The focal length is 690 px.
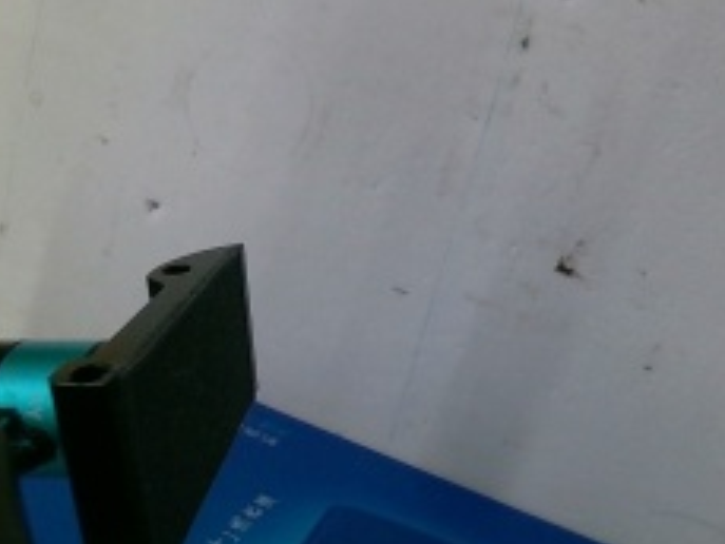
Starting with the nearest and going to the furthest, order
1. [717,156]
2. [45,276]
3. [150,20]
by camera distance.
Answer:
[717,156], [150,20], [45,276]

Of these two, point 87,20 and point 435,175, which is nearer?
point 435,175

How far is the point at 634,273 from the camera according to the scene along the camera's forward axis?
21.9cm

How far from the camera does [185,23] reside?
0.857 ft

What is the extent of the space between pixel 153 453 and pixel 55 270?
0.769 ft

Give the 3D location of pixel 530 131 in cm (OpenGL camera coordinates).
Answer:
(5.7, 4.7, -22.6)

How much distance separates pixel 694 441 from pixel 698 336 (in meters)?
0.035

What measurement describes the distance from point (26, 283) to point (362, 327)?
0.467 ft

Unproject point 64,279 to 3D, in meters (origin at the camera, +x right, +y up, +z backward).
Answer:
(-0.117, -0.003, -0.288)

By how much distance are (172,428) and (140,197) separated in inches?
8.12

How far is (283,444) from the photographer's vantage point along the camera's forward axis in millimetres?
239

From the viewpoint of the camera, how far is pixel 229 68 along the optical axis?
257mm

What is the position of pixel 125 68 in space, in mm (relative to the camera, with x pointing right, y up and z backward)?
(-88, 77, -270)

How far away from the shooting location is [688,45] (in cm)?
20.8

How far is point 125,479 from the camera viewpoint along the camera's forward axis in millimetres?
73

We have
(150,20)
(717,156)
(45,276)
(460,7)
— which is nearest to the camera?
(717,156)

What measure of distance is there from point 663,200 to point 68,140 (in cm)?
22.3

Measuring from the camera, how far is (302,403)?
260mm

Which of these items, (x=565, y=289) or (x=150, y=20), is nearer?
(x=565, y=289)

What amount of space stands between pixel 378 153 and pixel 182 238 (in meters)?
0.084

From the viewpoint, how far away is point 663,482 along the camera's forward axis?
0.727 ft

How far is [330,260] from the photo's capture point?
0.826 feet
